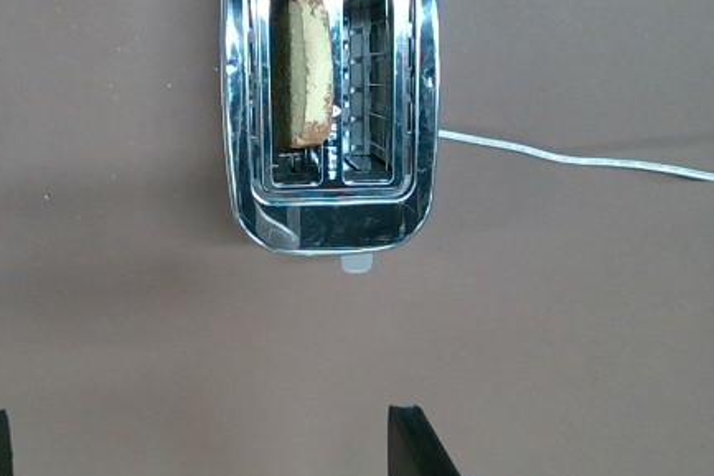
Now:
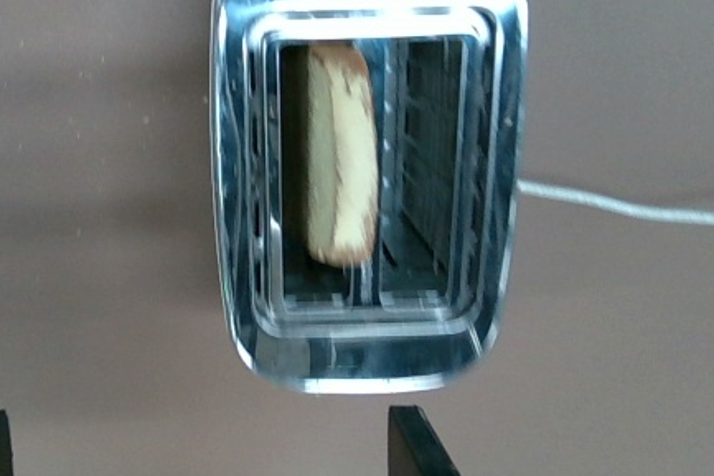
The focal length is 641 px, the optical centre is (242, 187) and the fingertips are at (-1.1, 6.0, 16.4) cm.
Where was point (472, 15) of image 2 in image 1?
out of view
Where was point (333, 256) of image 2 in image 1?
[306, 136]
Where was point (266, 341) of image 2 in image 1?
[261, 214]
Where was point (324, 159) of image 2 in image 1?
[299, 65]
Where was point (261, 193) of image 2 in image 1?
[256, 101]
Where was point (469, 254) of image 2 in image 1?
[407, 146]
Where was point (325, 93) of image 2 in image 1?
[298, 18]
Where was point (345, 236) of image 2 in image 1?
[313, 114]
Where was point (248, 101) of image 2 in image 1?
[246, 31]
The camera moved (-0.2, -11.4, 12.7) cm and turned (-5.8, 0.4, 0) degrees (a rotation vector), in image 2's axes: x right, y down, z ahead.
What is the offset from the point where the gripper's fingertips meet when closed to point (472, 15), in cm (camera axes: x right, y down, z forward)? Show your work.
In image 1: out of view, so can't triangulate
Depth by eye ≈ 29.7 cm
Right of the camera = (x - centre x) · depth / focal length = (472 - 242) · 29.7 / 641 = 10.7 cm
Down from the camera = (y - centre y) · depth / focal length = (15 - 187) · 29.7 / 641 = -8.0 cm
From the fingertips = (right, down, depth) - fingertips = (10.7, -8.0, 29.7) - (-1.1, 6.0, 16.4) = (11.8, -14.0, 13.3) cm
If I closed now, would that point be between the fingertips? no
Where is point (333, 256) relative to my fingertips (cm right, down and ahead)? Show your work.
In image 1: (306, 136)
Lens distortion: small
Without the rotation = (306, 136) rotated by (5.8, -0.4, 0) degrees = (302, 70)
Disparity in y = 70 - 256 = -186 px
Pixels from centre = 70 - 187 = -117 px
Depth = (focal length · move down - pixels from centre · move ahead) / disparity = (641 · (-11.4) - (-117) · 12.7) / (-186) = (-7307.4 - (-1485.9)) / (-186) = -5821.5 / (-186) = 31.3 cm
Right of the camera = (x - centre x) · depth / focal length = (333 - 242) · 31.3 / 641 = 4.4 cm
Down from the camera = (y - centre y) · depth / focal length = (256 - 187) · 31.3 / 641 = 3.4 cm
From the fingertips = (right, down, depth) - fingertips = (4.4, 3.4, 31.3) - (-1.1, 6.0, 16.4) = (5.5, -2.6, 14.9) cm
If I closed now, would that point be between the fingertips? no
